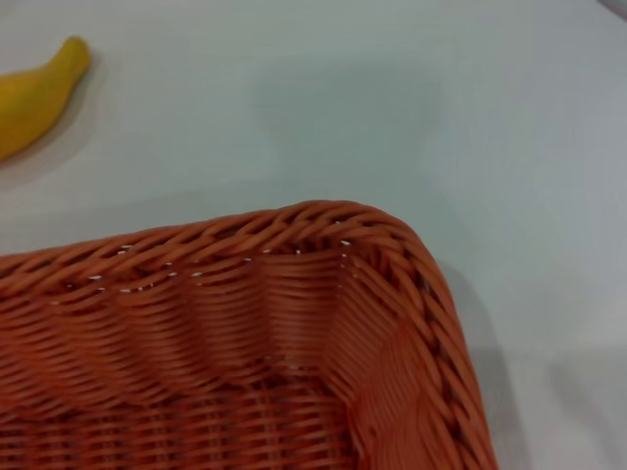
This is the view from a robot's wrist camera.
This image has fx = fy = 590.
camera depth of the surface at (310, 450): 235 mm
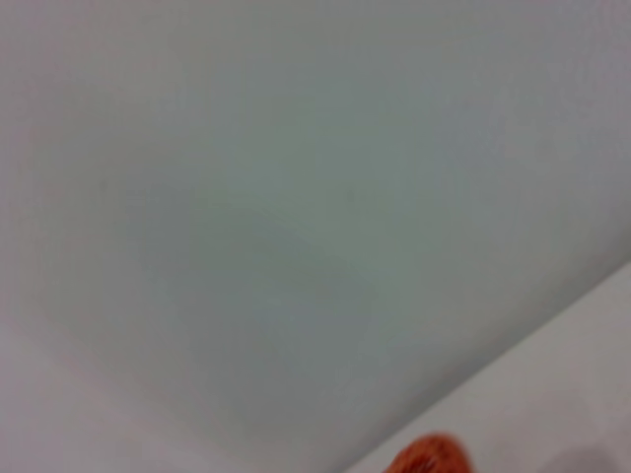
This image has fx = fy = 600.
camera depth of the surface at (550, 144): 367 mm
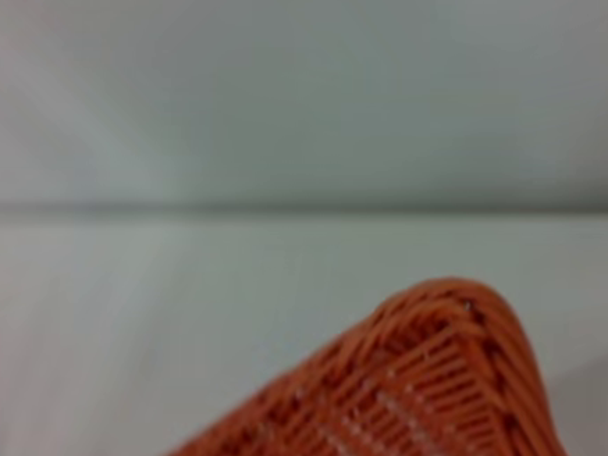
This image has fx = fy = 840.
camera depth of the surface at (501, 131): 424 mm
